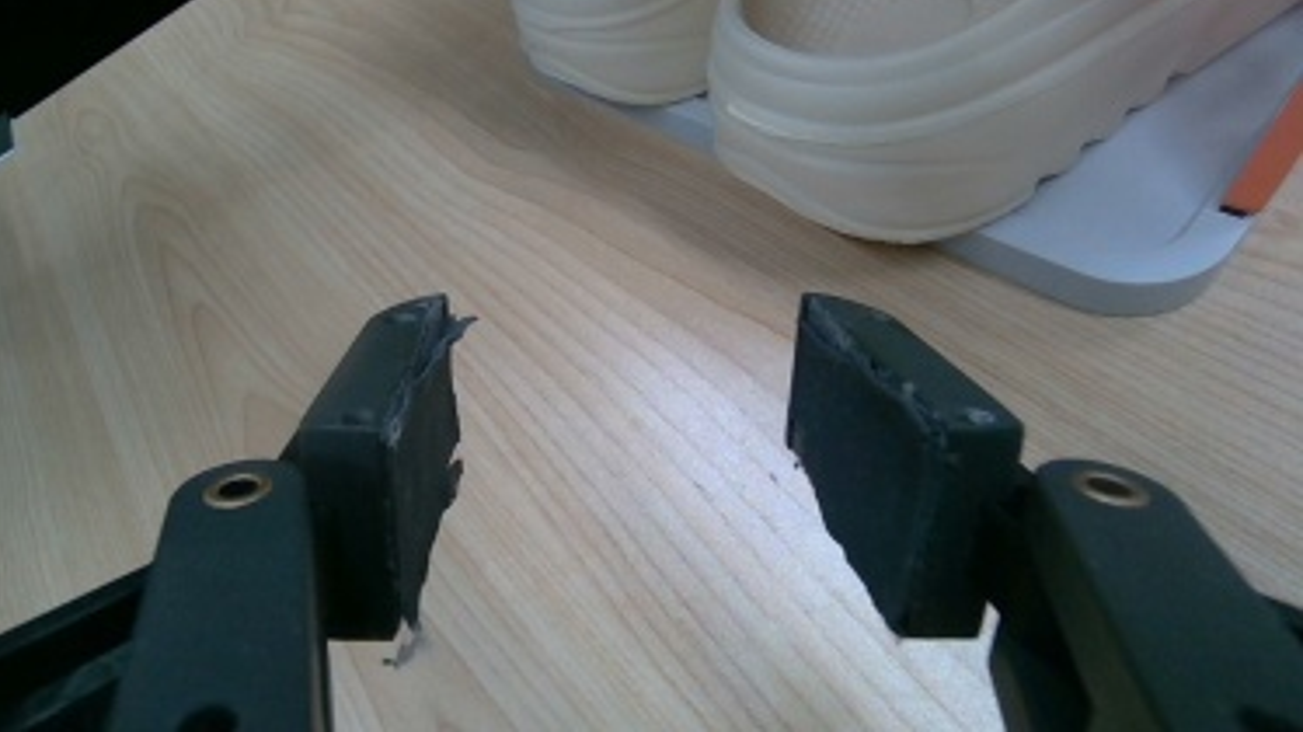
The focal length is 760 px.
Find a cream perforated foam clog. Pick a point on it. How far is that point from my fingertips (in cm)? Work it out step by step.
Where the fingertips would meet: at (622, 357), depth ≈ 11.2 cm
Cream perforated foam clog: at (966, 88), depth ≈ 15.8 cm
Ahead = object depth − fingertip depth = 15.8 − 11.2 = 4.6 cm
Right of the fingertips ≈ 7.6 cm
Down from the fingertips ≈ -5.4 cm
Total distance = √(ahead² + right² + down²) = √(4.6² + 7.6² + (-5.4)²) = 10.4 cm
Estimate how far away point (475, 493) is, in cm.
20.2
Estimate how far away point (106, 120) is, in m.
0.405
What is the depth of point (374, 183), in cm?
29.6
